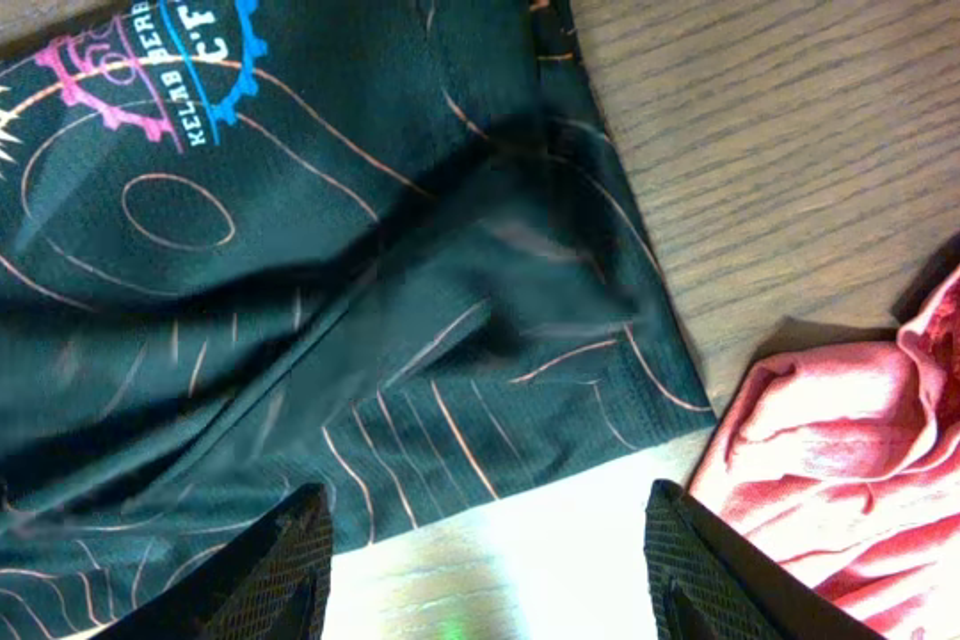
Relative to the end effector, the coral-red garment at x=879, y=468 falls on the right.
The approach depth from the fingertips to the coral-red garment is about 2.8 inches.
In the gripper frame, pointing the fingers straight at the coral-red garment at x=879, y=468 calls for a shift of 4.8 inches to the right and 1.8 inches down.
